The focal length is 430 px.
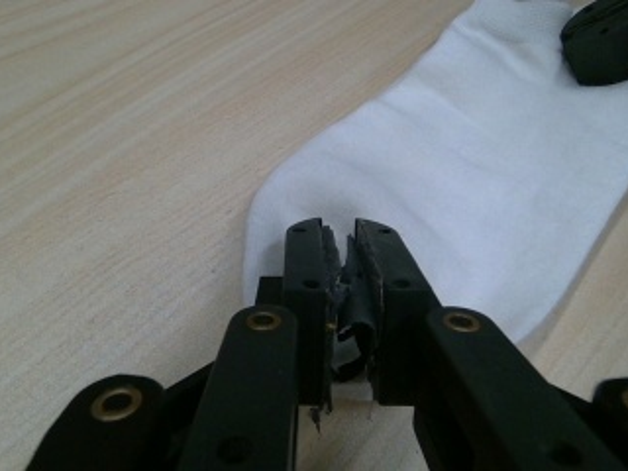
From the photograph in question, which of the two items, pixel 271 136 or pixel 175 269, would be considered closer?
pixel 175 269

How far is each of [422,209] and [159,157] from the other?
0.081m

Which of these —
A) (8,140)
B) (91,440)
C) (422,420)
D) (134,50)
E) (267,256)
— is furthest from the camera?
(134,50)

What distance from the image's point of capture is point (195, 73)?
15.3cm

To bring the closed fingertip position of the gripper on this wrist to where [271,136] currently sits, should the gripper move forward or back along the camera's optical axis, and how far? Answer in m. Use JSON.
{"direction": "forward", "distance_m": 0.029}

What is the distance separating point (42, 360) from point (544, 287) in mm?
136

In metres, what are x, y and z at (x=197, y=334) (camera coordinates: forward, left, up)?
(0.108, 0.030, -0.025)

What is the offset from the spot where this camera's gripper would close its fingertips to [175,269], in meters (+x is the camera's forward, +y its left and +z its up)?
(0.002, 0.044, -0.002)

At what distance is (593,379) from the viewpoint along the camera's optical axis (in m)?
0.116

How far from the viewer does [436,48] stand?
0.173m

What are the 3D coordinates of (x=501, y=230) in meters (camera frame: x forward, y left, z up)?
(0.118, -0.051, 0.001)

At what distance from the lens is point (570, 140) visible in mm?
157

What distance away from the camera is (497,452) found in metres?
0.048

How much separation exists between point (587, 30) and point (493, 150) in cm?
7.1

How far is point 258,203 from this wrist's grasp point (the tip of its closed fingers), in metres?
0.028

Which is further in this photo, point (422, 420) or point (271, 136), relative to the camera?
point (271, 136)

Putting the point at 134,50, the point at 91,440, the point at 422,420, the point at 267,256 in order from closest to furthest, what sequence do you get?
the point at 91,440 < the point at 422,420 < the point at 267,256 < the point at 134,50

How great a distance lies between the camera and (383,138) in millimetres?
134

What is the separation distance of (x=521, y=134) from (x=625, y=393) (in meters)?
0.116

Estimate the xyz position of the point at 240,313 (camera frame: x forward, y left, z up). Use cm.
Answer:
(7.2, 1.3, -1.3)

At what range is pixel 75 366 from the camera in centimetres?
10.0

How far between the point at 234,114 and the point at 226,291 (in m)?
0.065

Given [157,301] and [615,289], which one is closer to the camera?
[157,301]

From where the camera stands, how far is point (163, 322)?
10.8 cm

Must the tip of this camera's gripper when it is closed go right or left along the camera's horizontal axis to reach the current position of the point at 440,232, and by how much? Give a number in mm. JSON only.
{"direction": "right", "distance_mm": 26}

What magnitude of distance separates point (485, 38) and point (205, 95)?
117 millimetres

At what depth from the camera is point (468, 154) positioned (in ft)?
0.451
